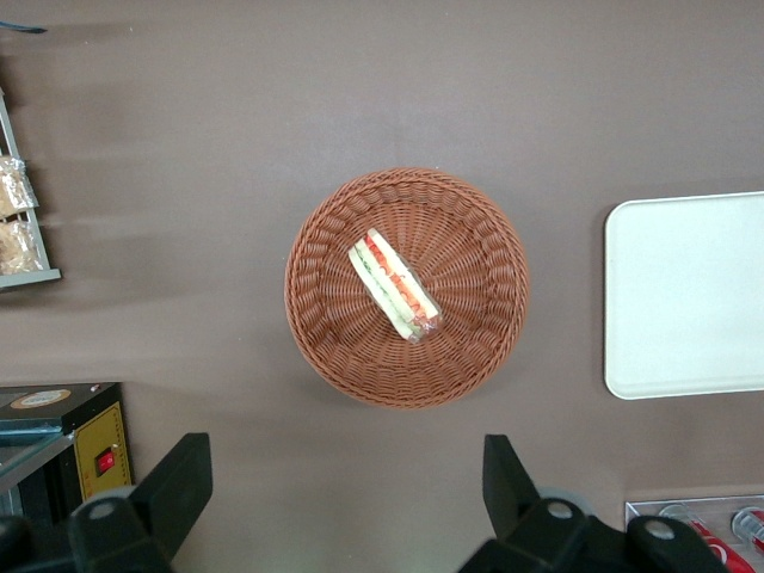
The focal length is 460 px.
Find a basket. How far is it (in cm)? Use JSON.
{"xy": [460, 244], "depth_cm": 58.7}
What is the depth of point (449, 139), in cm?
58.2
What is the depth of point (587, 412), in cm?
63.6
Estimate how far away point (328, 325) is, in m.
0.603
